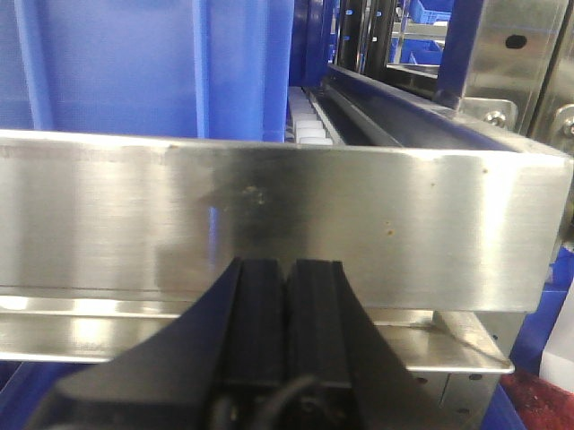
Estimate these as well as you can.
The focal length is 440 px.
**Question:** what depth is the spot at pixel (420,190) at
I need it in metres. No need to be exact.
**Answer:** Its depth is about 0.18 m.

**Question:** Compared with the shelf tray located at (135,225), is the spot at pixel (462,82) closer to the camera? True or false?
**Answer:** False.

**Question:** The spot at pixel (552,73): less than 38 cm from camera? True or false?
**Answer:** True.

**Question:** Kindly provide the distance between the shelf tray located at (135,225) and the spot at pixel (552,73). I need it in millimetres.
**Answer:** About 266 mm.

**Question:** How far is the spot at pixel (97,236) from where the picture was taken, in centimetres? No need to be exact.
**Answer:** The depth is 17 cm.

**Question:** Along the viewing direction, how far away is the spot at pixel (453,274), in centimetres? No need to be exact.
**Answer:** It's roughly 19 cm from the lens.

